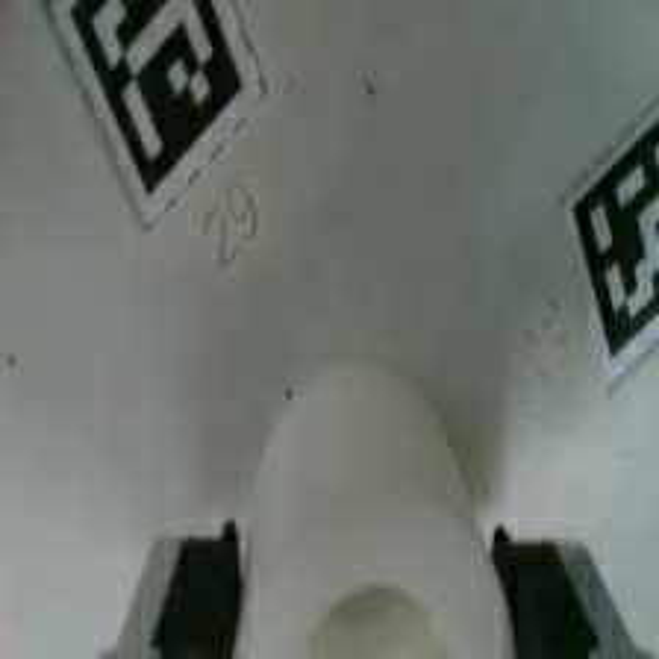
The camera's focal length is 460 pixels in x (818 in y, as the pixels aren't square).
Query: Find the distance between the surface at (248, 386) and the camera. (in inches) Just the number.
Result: 3.4
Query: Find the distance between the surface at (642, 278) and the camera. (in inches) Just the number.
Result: 3.3
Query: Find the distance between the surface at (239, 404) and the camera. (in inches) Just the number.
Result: 3.4
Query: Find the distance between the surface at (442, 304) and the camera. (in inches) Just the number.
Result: 3.3
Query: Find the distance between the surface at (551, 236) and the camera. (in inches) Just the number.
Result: 3.2
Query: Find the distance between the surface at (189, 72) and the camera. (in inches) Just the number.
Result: 2.9
